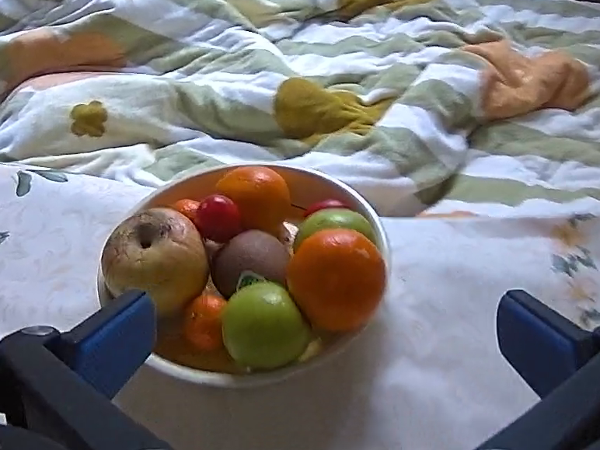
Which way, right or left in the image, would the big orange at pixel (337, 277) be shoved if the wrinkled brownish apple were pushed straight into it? right
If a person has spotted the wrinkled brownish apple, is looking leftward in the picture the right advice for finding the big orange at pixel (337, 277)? no
